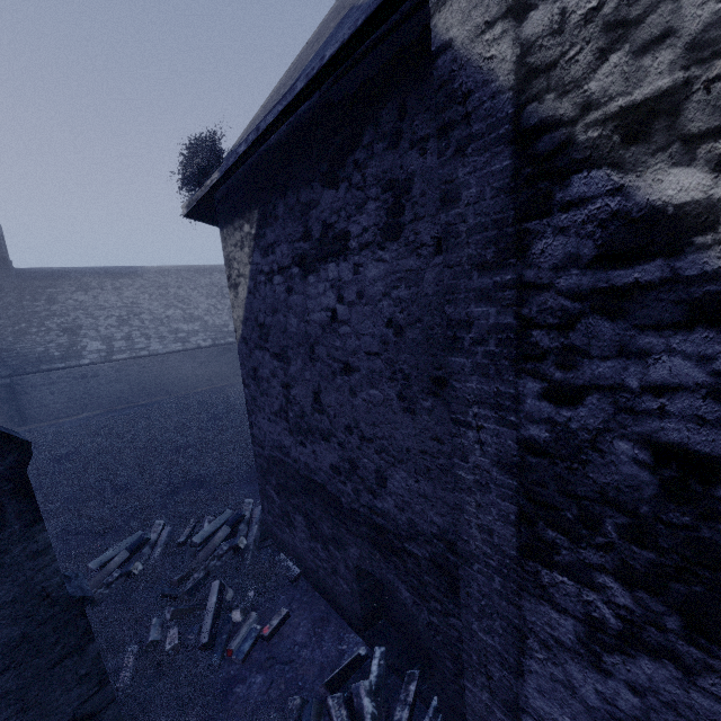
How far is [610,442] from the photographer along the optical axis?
62.9 inches

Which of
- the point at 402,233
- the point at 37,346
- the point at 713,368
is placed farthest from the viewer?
the point at 37,346

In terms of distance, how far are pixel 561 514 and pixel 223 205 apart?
699 cm

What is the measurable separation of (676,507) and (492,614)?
143 centimetres

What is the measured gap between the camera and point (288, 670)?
5.18 m

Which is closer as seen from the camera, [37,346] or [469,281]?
[469,281]

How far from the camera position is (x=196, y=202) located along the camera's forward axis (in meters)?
6.03

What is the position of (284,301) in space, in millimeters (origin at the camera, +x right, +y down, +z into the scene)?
(-1129, -878, 5352)

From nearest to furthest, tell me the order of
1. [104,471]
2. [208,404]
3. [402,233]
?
[402,233], [104,471], [208,404]

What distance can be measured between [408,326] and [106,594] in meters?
7.37

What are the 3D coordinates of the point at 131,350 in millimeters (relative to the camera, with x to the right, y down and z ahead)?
(-14428, -603, 22688)

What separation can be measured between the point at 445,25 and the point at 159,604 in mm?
8276

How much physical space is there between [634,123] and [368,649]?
6644 mm

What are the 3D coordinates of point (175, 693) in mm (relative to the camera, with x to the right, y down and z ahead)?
(-2384, 4282, 4637)

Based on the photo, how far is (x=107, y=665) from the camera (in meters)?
5.14

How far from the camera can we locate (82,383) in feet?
69.6

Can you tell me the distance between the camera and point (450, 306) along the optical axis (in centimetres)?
217

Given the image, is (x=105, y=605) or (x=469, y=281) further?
(x=105, y=605)

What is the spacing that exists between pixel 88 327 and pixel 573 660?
27955 mm

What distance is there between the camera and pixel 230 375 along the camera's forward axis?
86.4 feet

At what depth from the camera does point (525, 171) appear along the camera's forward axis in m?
1.68

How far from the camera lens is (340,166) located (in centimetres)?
376

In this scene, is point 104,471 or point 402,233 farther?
point 104,471
